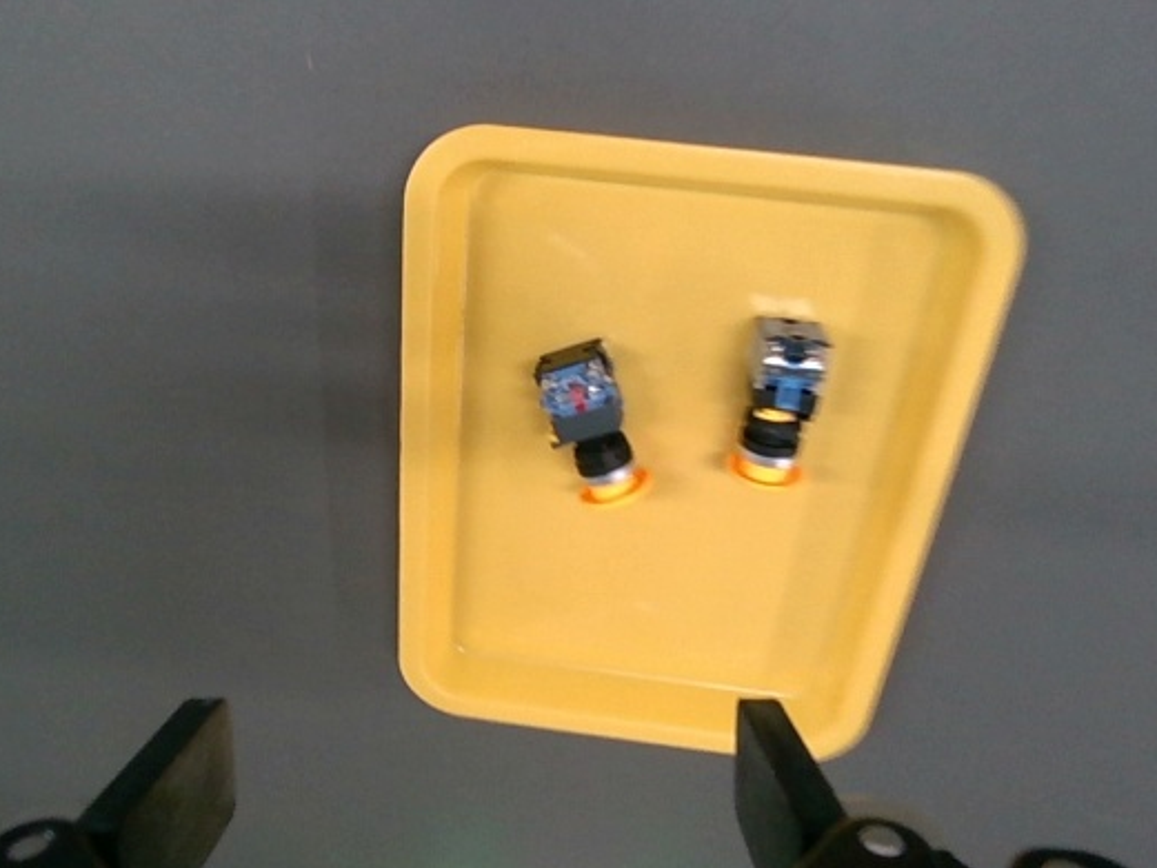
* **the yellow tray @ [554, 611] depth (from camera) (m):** 0.503
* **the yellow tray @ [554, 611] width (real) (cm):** 26.8
